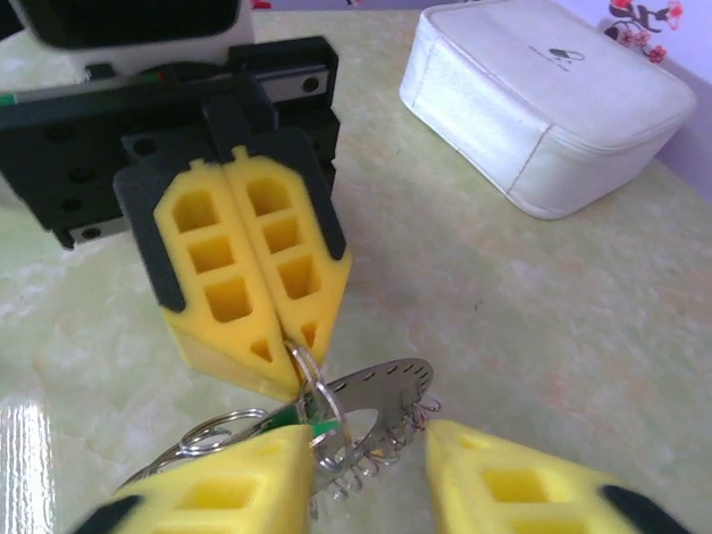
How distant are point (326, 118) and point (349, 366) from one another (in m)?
0.194

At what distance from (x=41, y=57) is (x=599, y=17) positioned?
2.289 feet

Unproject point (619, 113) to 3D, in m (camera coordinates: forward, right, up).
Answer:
(0.409, 0.247, 0.145)

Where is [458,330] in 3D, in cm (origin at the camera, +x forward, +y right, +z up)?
(34.5, 8.0, -4.9)

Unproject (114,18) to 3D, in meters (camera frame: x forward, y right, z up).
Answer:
(0.098, -0.054, 0.055)

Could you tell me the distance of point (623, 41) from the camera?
1.944 feet

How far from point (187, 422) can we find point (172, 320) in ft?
0.635

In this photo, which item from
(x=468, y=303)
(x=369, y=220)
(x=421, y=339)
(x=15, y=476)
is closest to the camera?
(x=15, y=476)

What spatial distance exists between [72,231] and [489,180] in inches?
15.78

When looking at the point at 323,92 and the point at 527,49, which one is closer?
the point at 323,92

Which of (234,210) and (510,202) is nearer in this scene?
(234,210)

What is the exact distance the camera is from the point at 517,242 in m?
0.416

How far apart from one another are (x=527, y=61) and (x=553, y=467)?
0.465 metres

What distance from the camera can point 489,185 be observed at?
0.460 meters

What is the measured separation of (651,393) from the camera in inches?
13.44

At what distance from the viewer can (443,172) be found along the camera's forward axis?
45.9 cm

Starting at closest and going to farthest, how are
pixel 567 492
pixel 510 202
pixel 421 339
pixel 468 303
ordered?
pixel 567 492 → pixel 421 339 → pixel 468 303 → pixel 510 202

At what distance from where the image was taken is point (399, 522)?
0.257 meters

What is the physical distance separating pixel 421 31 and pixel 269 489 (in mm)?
494

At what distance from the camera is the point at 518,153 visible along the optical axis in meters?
0.417

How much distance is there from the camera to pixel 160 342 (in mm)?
296

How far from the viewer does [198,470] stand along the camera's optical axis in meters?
0.072

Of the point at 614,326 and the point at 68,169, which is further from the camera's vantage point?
the point at 614,326
